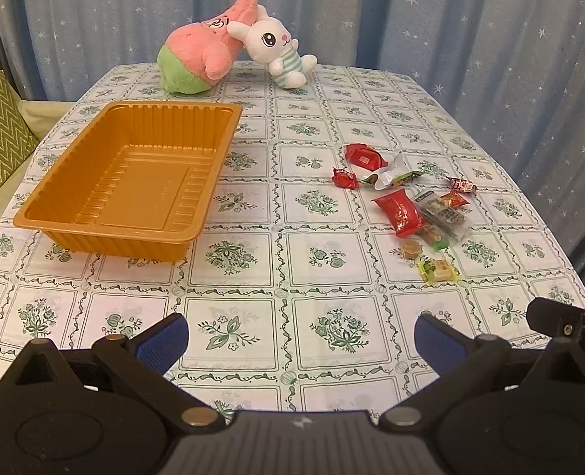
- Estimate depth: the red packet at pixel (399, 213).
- around 15.5 inches
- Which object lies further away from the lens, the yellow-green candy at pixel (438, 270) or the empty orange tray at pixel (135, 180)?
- the empty orange tray
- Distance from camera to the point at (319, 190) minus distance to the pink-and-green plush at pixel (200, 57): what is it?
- around -3.7 inches
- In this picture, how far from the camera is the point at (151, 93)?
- around 24.1 inches
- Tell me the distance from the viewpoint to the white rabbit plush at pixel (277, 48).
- around 23.2 inches
